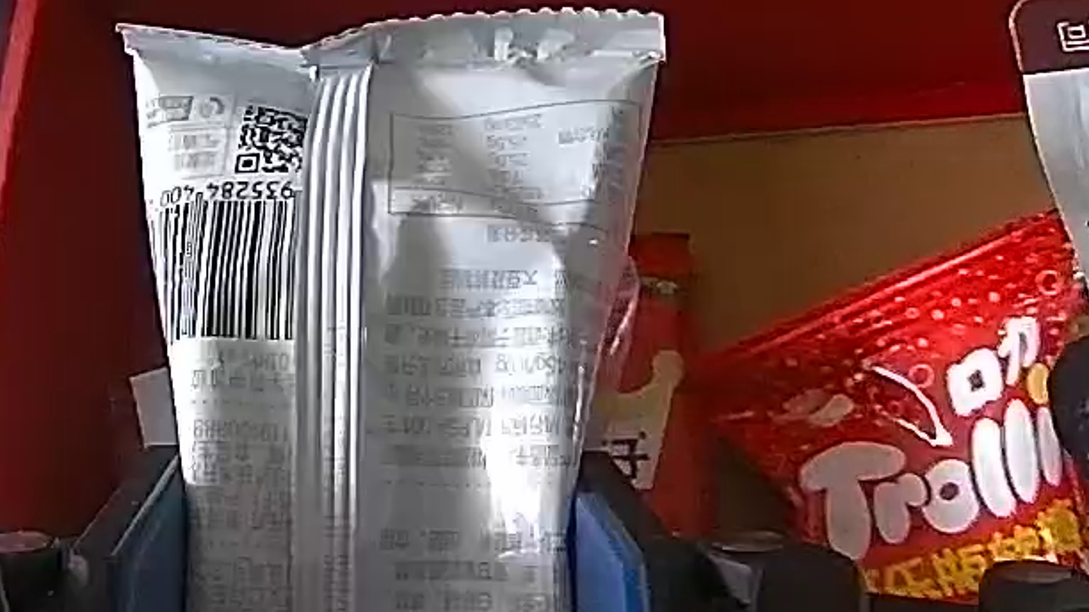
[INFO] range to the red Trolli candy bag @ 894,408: 22.5 cm
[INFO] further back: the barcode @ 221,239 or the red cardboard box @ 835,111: the red cardboard box
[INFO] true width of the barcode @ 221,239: 1.7 cm
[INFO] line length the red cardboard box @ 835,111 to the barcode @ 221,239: 18.2 cm
